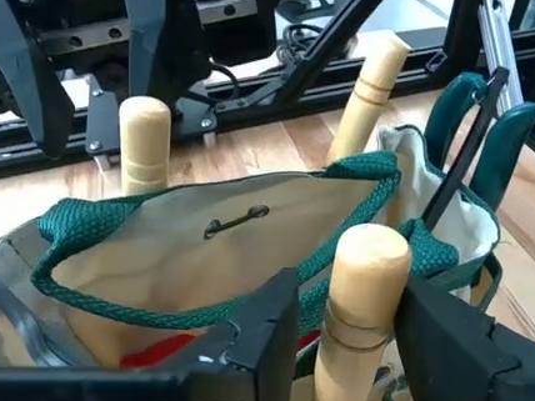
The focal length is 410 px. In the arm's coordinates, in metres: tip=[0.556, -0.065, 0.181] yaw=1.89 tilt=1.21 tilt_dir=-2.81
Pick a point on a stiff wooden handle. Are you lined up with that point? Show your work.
Stiff wooden handle: pixel (360, 307)
Going straight down, the gripper lands at: (347, 294)
Gap right in the picture ≈ 0.002 m
Gap up in the picture ≈ -0.014 m
Picture right, in the arm's axes = (cos(yaw), sin(yaw)) = (cos(1.89), sin(1.89)) = (-0.314, 0.949)
Picture up, in the arm's axes = (-sin(yaw), cos(yaw)) = (-0.949, -0.314)
Move = gap right × picture right + gap up × picture up = 0.002 × (-0.314, 0.949) + (-0.014) × (-0.949, -0.314) = (0.013, 0.006) m
Target = tip + move = (0.556, -0.065) + (0.013, 0.006) = (0.569, -0.059) m
Distance to move = √(0.013² + 0.006²) = 0.014 m
Lined up (within 0.02 m)? 0.014 < 0.02, so yes
